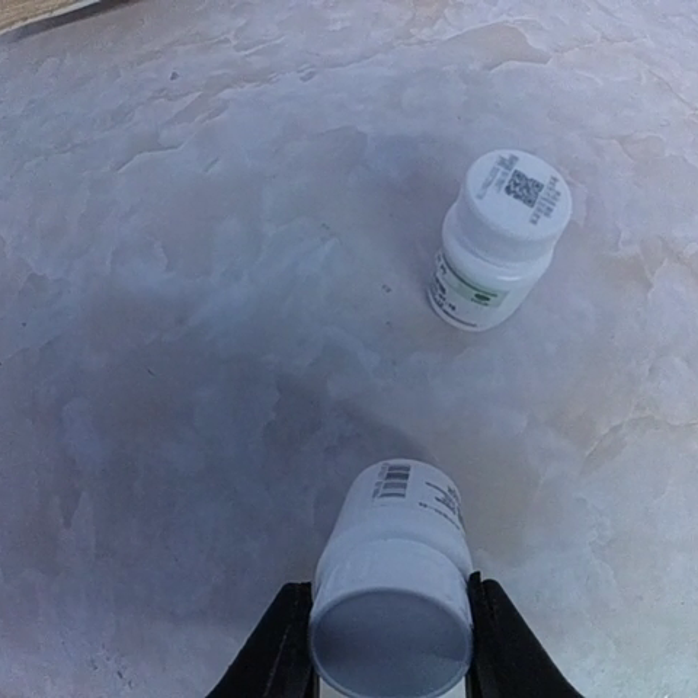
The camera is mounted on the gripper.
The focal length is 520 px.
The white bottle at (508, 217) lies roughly 8.4 cm from the fingertips.
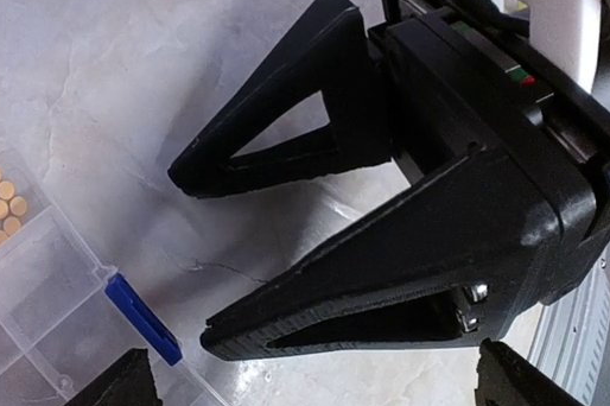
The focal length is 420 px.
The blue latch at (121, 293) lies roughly 5.2 cm from the fingertips.
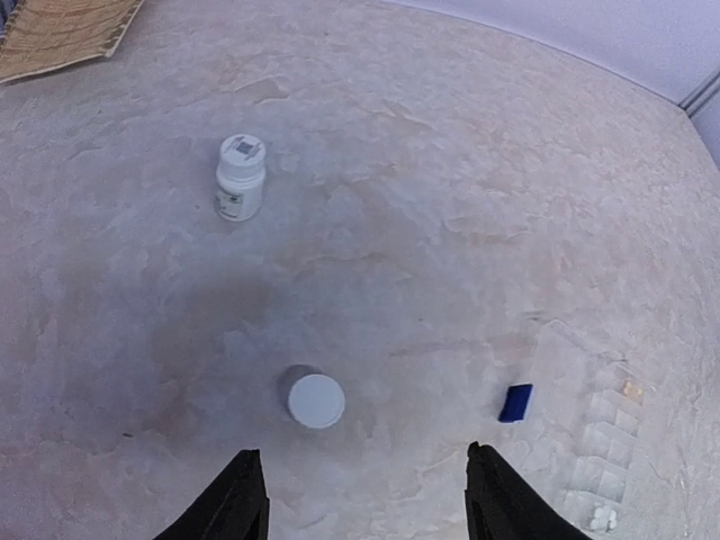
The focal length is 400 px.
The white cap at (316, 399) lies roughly 10.8 cm from the fingertips.
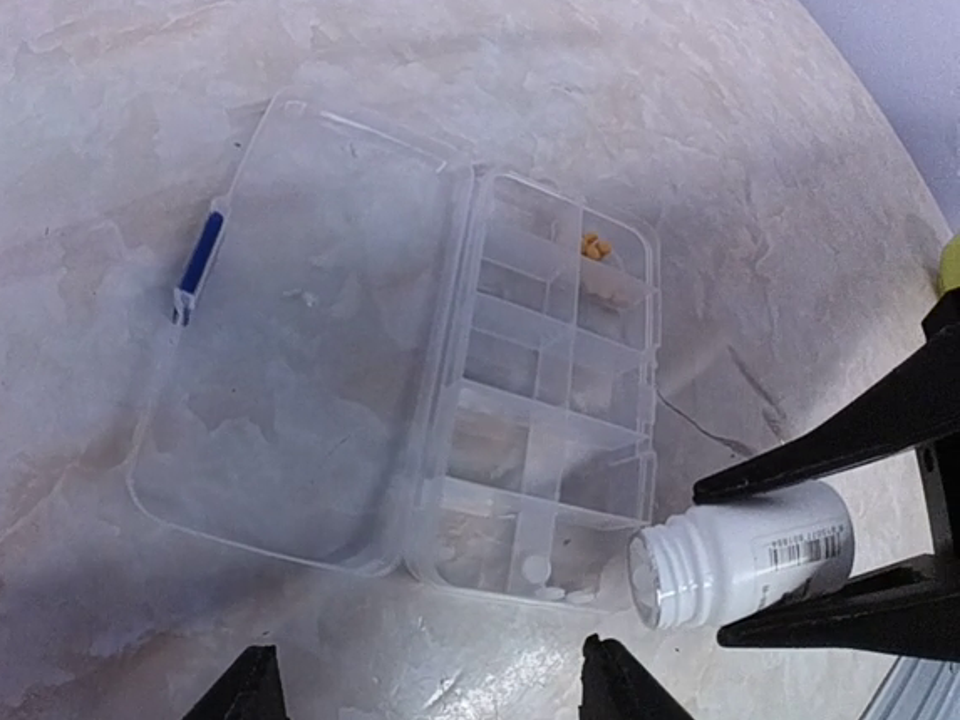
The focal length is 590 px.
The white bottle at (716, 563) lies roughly 7.1 cm from the fingertips.
